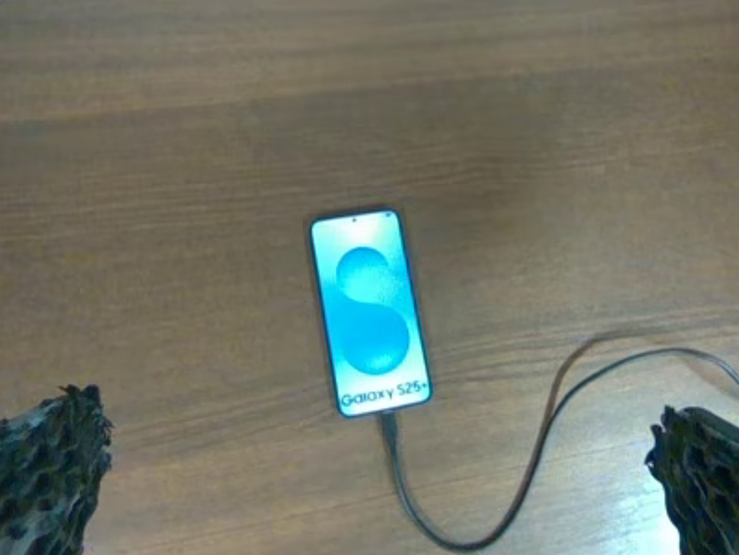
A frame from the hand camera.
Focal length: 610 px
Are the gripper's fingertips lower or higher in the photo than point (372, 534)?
Higher
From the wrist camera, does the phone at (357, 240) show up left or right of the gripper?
Left
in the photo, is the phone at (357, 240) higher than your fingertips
Yes
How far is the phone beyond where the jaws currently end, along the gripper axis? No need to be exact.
About 37 cm
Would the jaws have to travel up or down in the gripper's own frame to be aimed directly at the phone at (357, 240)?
Down
